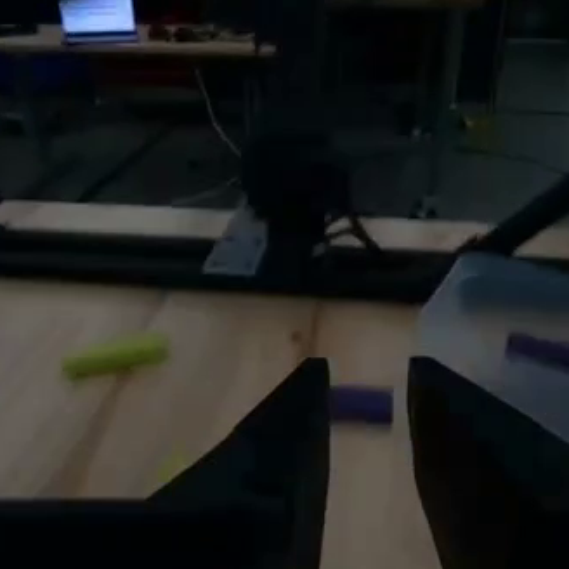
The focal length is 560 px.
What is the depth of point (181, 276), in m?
0.530
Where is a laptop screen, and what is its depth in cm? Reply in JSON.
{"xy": [99, 13], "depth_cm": 240.4}
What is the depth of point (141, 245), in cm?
57.3
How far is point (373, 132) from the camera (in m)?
2.759
